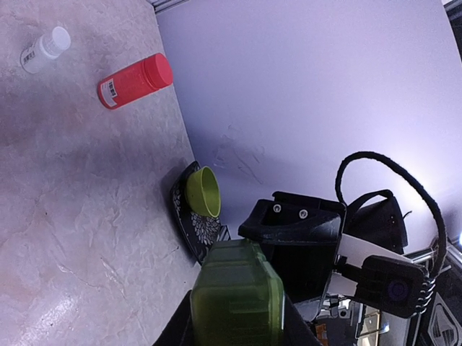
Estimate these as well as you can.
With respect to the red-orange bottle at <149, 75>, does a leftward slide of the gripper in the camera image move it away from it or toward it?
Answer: Toward it
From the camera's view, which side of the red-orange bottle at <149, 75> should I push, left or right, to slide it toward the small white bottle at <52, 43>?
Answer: Right
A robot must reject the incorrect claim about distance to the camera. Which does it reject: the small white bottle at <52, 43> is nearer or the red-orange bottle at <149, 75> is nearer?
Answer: The red-orange bottle is nearer
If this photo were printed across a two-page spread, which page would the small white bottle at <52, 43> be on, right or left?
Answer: Left
